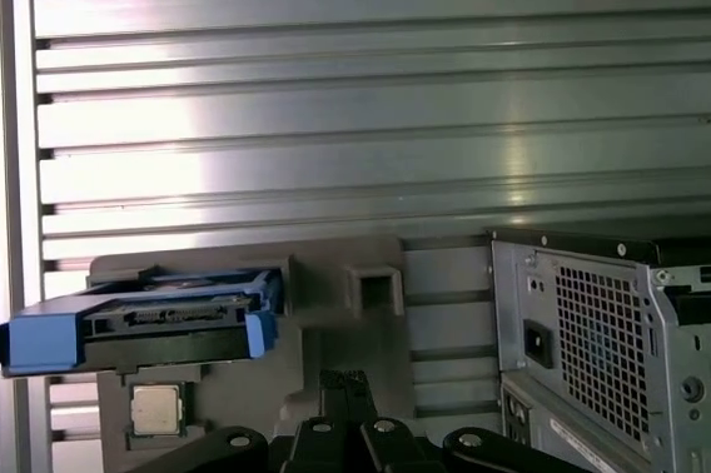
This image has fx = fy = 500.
Applying a synthetic depth-of-field filter focused right near the lens, which would lose more detail, the processor chip located at (154, 406) or the disk?

The processor chip.

After spinning the image half a turn, is the disk on the left-hand side?

No.

Sorting objects by depth in ascending order, with depth measured from the camera, which comes last, the disk or the processor chip located at (154, 406)?

The processor chip.

Hit the disk sideways toward the farthest side edge of the frame. Which way is that, left or right?

Right.

